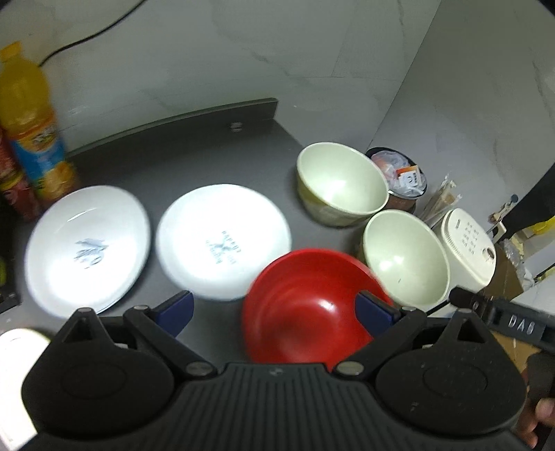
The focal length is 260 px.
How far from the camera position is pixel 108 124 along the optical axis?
0.34 metres

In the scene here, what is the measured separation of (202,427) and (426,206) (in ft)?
2.85

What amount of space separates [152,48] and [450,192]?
0.79 m

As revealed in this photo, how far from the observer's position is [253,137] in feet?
1.60

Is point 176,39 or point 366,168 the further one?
point 366,168

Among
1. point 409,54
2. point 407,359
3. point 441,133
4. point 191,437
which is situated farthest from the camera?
point 441,133

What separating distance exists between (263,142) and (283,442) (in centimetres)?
49.9

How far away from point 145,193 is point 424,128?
851mm

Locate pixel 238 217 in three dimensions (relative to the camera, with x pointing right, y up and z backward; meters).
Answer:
(-0.052, 0.021, -0.361)

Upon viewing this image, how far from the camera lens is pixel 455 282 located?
464 mm

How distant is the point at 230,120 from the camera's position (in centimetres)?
47.8

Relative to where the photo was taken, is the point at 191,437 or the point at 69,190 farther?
the point at 69,190

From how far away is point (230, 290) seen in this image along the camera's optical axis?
29.8 centimetres

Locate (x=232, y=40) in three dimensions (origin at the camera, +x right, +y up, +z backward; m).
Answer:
(-0.072, 0.326, -0.348)

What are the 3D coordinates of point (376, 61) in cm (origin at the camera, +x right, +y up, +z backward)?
(28.1, 47.7, -56.7)

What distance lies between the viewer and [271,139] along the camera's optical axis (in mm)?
494

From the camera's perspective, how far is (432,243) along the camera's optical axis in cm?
33.7

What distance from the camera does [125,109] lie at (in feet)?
1.11

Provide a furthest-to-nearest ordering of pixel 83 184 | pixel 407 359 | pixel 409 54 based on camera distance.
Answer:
pixel 409 54 → pixel 83 184 → pixel 407 359

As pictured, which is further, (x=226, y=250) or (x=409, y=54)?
(x=409, y=54)

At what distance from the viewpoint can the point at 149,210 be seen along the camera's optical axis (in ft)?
1.15

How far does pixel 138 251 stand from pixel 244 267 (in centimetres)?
13.5

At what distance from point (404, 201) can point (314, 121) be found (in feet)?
1.12
